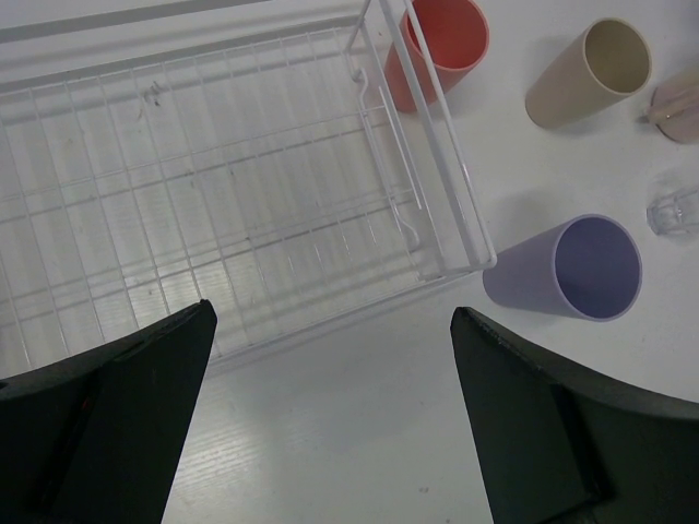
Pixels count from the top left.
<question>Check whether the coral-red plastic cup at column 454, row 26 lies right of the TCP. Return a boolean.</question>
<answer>true</answer>
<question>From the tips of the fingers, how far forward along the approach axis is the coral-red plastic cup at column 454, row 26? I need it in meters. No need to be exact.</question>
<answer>approx. 0.34 m</answer>
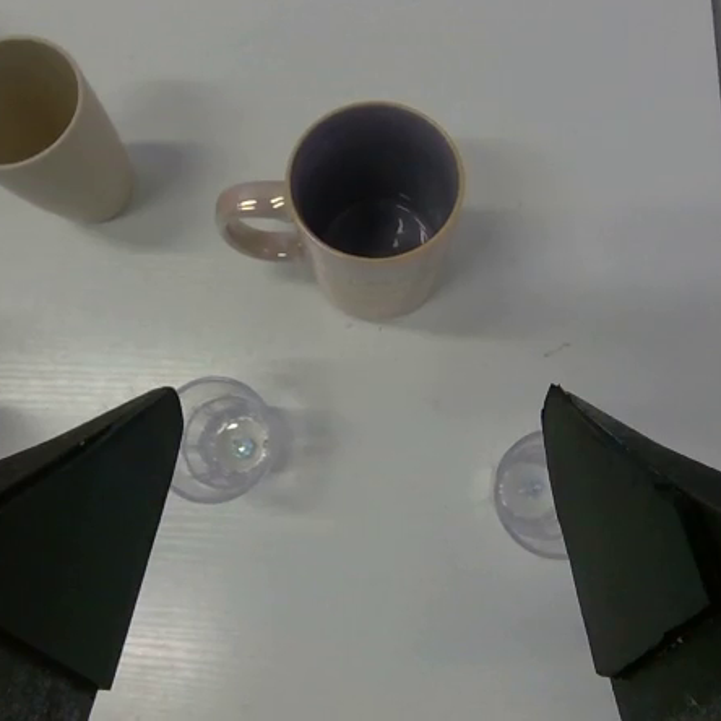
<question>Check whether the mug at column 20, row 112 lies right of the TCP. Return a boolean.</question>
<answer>false</answer>
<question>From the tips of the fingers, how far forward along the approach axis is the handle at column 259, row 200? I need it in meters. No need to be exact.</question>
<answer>approx. 0.18 m</answer>
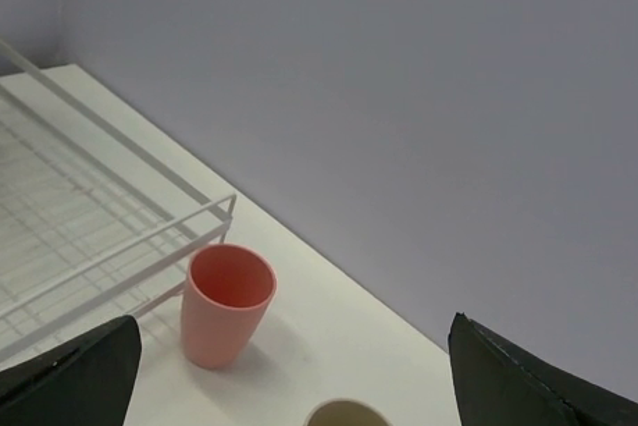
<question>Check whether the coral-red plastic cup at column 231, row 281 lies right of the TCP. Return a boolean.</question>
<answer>false</answer>
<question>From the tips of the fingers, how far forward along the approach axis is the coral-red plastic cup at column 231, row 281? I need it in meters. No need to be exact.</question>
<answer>approx. 0.24 m</answer>
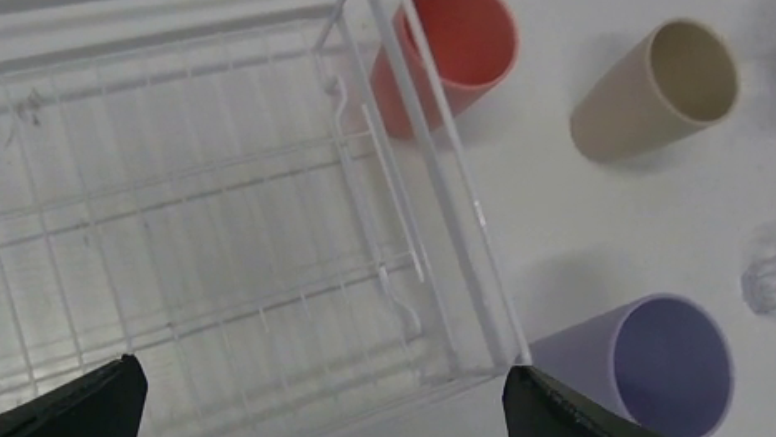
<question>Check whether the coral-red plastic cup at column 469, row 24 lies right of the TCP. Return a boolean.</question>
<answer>true</answer>
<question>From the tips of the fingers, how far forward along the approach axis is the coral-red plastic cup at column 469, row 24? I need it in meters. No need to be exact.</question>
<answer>approx. 0.33 m</answer>
